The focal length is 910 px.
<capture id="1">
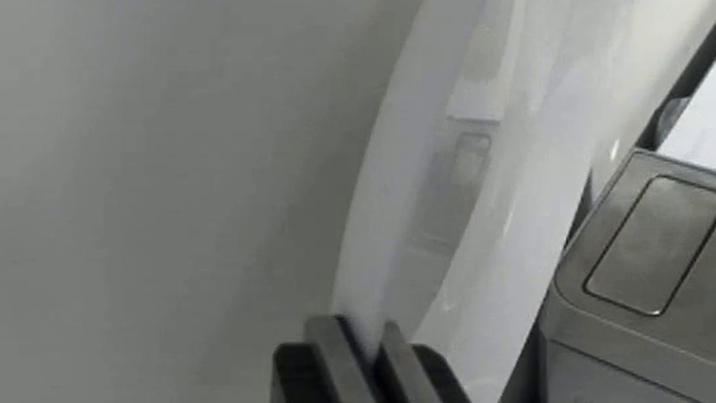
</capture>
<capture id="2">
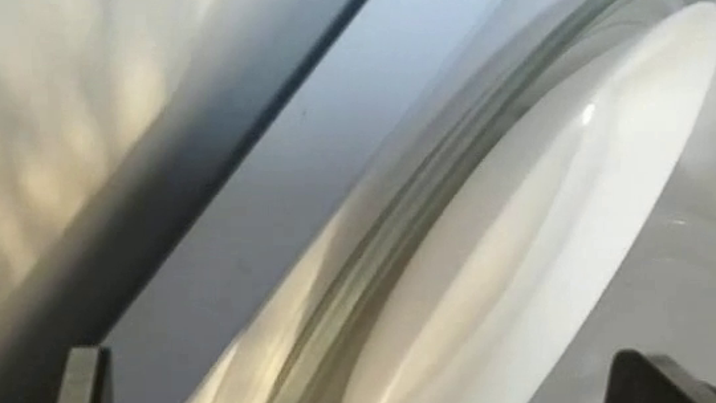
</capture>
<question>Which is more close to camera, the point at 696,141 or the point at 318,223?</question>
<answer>the point at 318,223</answer>
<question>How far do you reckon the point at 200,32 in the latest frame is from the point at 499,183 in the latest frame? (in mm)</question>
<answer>81 millimetres</answer>
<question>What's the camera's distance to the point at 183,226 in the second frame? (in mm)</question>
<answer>232 millimetres</answer>
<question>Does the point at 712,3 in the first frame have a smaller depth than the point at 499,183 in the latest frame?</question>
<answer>no</answer>
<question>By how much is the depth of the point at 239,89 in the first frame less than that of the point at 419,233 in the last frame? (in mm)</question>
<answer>50 millimetres</answer>
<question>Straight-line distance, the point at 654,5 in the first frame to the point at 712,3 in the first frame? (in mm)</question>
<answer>79 millimetres</answer>
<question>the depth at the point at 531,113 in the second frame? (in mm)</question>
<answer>228 millimetres</answer>
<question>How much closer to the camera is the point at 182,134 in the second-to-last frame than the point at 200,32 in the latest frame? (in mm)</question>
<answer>40 millimetres</answer>
